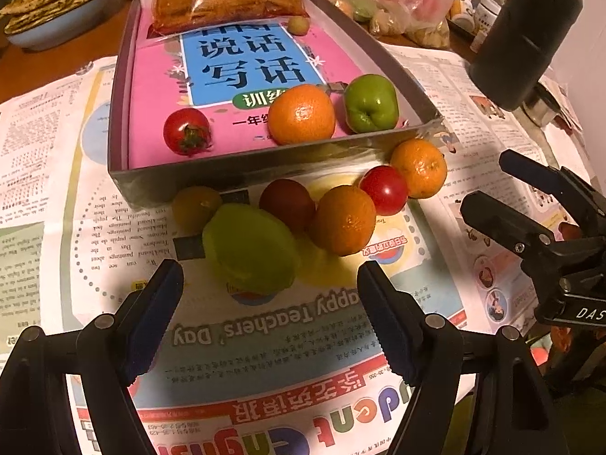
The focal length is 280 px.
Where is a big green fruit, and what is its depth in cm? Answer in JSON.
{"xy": [250, 245], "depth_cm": 12.1}
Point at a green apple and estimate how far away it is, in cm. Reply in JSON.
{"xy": [371, 103], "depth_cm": 16.3}
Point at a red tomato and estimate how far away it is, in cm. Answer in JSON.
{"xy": [385, 190], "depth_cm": 15.8}
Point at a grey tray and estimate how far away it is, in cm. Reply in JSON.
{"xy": [206, 176], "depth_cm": 15.0}
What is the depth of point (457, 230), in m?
0.178
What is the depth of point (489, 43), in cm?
26.2
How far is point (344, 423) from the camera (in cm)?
10.6
